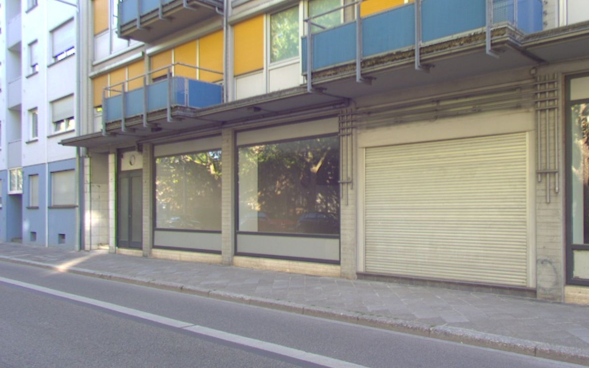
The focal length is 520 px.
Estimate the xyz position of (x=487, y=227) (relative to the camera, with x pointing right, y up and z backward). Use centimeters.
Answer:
(322, -70, -845)

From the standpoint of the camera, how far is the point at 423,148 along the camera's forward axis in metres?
9.40

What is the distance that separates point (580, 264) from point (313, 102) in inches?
232

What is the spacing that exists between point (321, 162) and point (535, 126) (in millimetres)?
13789

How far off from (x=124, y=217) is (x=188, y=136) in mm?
4485

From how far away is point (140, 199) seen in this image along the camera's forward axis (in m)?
16.6

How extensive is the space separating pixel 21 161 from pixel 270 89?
1631 cm

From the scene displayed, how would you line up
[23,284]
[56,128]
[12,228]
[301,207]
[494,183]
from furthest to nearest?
[12,228]
[56,128]
[301,207]
[23,284]
[494,183]

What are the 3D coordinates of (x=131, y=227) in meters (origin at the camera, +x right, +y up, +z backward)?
(-5.17, -1.35, -17.02)

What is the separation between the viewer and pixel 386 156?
10.0 meters

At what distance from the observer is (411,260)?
9.51m

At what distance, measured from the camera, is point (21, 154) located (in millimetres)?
24075

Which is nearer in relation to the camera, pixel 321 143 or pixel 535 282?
pixel 535 282

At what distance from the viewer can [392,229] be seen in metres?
9.76

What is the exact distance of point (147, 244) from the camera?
1605cm

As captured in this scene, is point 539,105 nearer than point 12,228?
Yes

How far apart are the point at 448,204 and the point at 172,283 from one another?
19.4 ft

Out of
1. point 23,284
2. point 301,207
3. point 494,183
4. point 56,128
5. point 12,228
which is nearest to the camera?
point 494,183

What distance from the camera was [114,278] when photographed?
40.9 ft

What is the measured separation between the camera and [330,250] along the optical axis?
10928mm

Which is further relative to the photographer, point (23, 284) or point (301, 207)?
point (301, 207)

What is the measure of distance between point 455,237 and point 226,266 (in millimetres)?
6392

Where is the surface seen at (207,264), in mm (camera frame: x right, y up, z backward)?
(-2261, -2057, -13862)
